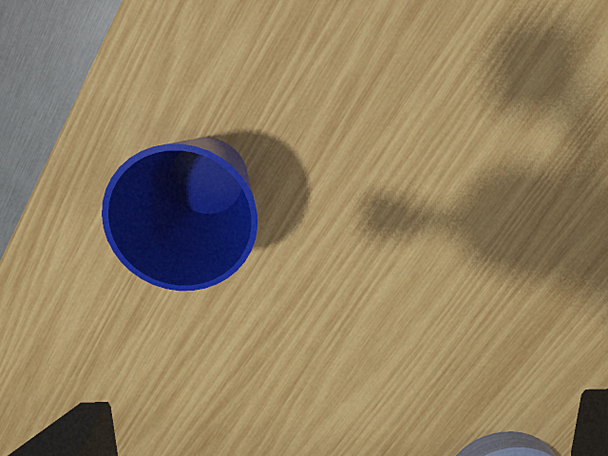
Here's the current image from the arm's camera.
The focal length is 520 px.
What's the z-distance of the cup near (181, 214) from the camera? Answer in mm. Answer in a sentence.
From the lens, the cup near (181, 214) is about 321 millimeters away.

Estimate the true distance between the cup near (181, 214) and pixel (508, 151). Answer in mm. Answer in a sentence.
The direct distance between the cup near (181, 214) and pixel (508, 151) works out to 209 millimeters.

the depth at pixel (395, 275)? Answer in mm. Answer in a sentence.
Pixel (395, 275) sits 356 millimeters from the camera.

